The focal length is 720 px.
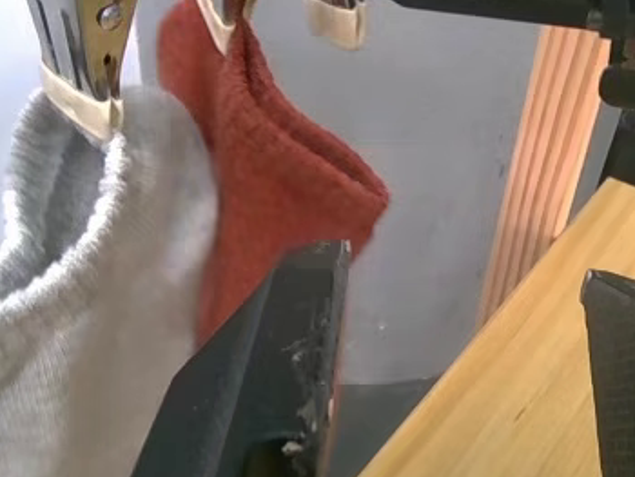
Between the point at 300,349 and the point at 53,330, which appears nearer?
the point at 300,349

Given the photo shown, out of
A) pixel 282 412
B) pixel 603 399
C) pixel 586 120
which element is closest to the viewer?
pixel 282 412

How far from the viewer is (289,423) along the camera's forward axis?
63 mm

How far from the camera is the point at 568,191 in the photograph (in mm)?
447

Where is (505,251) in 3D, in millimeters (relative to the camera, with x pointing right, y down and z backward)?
(132, 10, -491)

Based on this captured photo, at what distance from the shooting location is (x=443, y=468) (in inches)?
12.05

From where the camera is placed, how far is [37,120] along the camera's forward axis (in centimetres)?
15.7

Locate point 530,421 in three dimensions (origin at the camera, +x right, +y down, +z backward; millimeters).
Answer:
(99, 86, -321)

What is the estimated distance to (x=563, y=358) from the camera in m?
0.351

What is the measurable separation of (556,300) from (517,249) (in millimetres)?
96

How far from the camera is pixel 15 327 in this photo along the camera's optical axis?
139 millimetres

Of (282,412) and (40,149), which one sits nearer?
(282,412)

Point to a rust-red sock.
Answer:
(274, 185)

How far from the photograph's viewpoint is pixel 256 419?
0.208 ft

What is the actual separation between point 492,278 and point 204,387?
47.0cm

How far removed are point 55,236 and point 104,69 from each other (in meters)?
0.036

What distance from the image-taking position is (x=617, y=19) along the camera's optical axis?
0.121m
